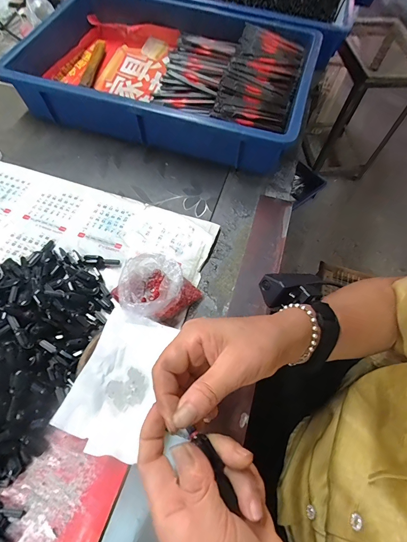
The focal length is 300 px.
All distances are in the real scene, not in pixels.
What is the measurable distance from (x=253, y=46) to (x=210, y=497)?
1.959 ft

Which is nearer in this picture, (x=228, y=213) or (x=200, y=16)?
(x=228, y=213)

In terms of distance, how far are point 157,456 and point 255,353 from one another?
0.10 metres

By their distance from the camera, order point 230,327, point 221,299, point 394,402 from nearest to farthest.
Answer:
point 230,327, point 394,402, point 221,299

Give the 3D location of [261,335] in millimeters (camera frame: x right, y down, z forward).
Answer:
(46, 51, 235)

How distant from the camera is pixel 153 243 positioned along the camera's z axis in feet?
1.29

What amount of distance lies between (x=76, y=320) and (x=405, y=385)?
33.0cm

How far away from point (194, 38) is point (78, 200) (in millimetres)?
374

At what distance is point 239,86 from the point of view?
416mm

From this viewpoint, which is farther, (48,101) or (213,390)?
(48,101)

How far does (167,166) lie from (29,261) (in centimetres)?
23.2

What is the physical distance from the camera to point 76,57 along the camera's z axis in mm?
563

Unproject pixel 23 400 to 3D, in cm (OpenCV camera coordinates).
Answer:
(-16.5, 11.9, 27.7)

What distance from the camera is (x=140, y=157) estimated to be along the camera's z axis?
0.46m

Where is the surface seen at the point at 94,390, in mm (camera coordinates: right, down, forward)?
(-107, 118, 296)

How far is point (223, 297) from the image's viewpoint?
363mm

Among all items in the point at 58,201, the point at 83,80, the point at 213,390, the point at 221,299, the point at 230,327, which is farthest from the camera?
the point at 83,80

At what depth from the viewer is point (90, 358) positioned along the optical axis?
1.009 ft

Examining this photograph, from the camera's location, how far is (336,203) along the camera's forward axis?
4.223ft

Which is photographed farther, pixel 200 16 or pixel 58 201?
pixel 200 16

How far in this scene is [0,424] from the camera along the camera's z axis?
0.27m

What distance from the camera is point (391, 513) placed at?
0.24 meters

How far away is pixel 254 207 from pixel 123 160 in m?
0.21
